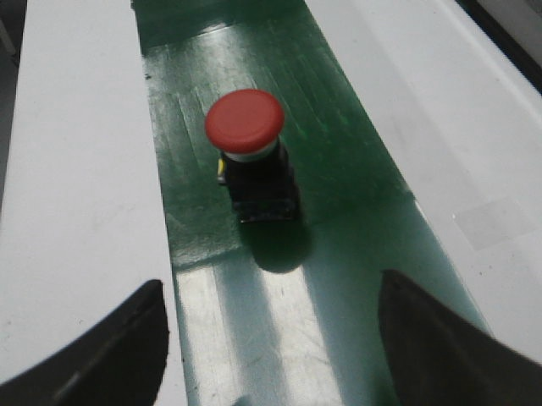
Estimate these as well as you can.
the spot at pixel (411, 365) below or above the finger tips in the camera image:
below
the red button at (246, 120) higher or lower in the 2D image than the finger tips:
higher
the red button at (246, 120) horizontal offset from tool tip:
0.5 in left
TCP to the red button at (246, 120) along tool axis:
3.4 in
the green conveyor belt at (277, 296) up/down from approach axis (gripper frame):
2.3 in down
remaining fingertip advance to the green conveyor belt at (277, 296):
3.5 in
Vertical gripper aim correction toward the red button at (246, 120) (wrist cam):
up
